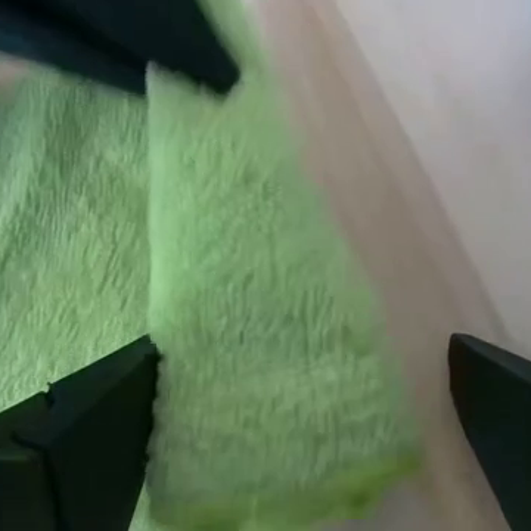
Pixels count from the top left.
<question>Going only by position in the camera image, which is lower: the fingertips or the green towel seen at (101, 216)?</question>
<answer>the fingertips</answer>
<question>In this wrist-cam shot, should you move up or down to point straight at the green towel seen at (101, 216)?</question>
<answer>up</answer>
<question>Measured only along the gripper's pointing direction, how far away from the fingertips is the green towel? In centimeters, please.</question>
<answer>4.6</answer>
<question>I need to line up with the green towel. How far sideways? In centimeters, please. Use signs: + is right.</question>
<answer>-6.1</answer>
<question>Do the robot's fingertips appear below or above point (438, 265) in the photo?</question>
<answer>below</answer>
